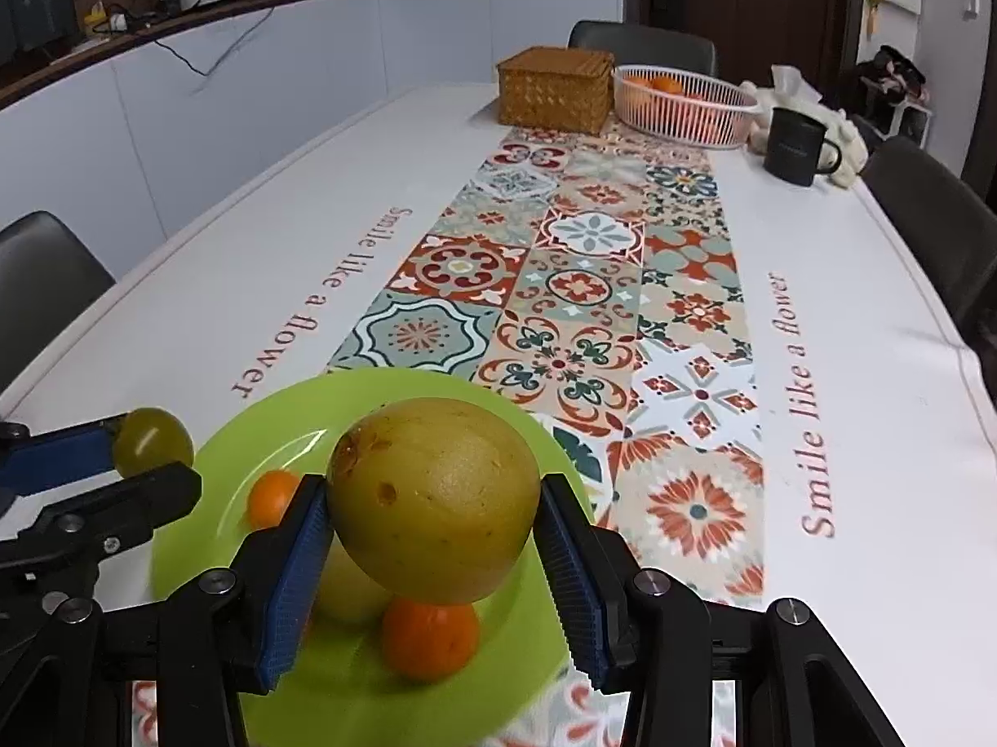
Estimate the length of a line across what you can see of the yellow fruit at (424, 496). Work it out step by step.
Actual span ~ 4.4 cm
Opposite edges: (328, 468), (530, 528)
Span in the image = sqrt((530 - 328)**2 + (528 - 468)**2) = 211 px
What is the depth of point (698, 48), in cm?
89.4
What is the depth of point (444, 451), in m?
0.093
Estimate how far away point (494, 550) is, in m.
0.095
